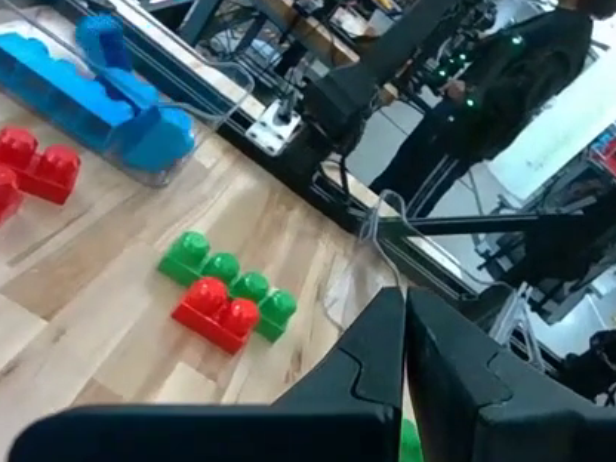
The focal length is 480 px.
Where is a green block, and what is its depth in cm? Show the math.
Position in the image: (184, 259)
Opposite edges: (173, 278), (202, 233)
Span in pixels = √((202 - 173)² + (278 - 233)²) = 54 px
Real span ≈ 4.6 cm
Depth = focal length × real span / span in pixels = 480 × 4.6 / 54 = 40.9 cm
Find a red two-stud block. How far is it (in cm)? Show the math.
Position in the image: (219, 319)
Opposite edges: (186, 293), (249, 332)
Span in pixels = √((249 - 186)² + (332 - 293)²) = 74 px
Real span ≈ 6.0 cm
Depth = focal length × real span / span in pixels = 480 × 6.0 / 74 = 38.9 cm
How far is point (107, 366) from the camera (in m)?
0.328
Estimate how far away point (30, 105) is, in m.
0.446
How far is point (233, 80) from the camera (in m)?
0.783
